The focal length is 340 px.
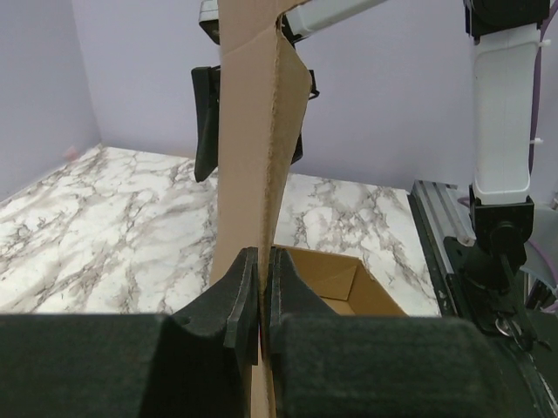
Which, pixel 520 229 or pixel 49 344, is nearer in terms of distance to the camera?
pixel 49 344

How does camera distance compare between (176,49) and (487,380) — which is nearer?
(487,380)

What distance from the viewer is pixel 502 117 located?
1.208ft

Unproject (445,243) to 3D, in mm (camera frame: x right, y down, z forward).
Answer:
(274, 51, 572)

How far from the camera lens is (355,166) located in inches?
29.88

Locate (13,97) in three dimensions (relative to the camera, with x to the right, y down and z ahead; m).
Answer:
(-0.461, -0.200, 0.580)

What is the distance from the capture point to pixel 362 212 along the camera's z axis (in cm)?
64.4

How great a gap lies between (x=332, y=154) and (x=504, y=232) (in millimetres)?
405

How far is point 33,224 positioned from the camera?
20.98 inches

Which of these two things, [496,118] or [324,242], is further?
[324,242]

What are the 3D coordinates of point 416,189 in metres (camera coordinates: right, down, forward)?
(0.291, -0.052, 0.739)

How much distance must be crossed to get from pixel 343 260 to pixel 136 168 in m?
0.507

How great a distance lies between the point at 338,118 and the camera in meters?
0.709

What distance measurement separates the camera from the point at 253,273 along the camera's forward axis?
0.112 metres

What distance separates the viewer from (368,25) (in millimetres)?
611

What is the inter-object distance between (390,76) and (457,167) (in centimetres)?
24.7

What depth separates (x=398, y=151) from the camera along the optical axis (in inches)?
28.61

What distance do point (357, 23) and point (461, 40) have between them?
186mm

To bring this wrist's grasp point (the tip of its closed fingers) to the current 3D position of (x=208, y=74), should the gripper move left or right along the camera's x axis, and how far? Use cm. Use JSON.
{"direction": "left", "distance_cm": 7.0}

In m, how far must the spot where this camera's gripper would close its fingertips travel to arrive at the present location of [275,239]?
0.404

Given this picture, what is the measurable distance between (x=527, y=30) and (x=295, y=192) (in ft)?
1.436

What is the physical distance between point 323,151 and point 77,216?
1.605 feet

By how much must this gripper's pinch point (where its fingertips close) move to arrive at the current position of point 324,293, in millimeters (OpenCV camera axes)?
(61, 84, 285)

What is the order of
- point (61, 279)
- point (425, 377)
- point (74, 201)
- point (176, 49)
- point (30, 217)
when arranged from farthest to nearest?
point (176, 49), point (74, 201), point (30, 217), point (61, 279), point (425, 377)

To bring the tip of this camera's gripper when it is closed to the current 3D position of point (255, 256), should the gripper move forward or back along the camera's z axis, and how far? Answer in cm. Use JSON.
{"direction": "back", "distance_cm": 2.0}

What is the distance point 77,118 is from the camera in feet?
2.408

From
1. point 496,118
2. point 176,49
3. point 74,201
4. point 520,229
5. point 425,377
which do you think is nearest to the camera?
point 425,377
